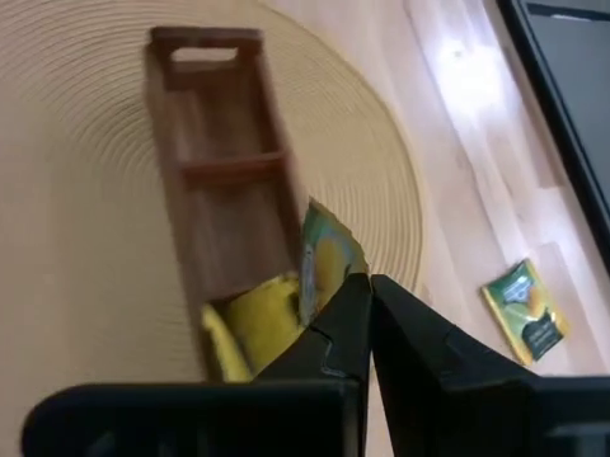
Prompt: Of point (137, 348) and point (557, 27), which one is farther from the camera? Tell me briefly.
Response: Point (557, 27), by depth.

Prompt: Measure how much further back point (601, 334) is relative to point (34, 375). Answer in a sentence.
Response: My estimate is 13.5 cm.

Prompt: At what distance from the camera does point (3, 192) appear? Answer in a sentence.
Response: It's about 25.5 cm away.

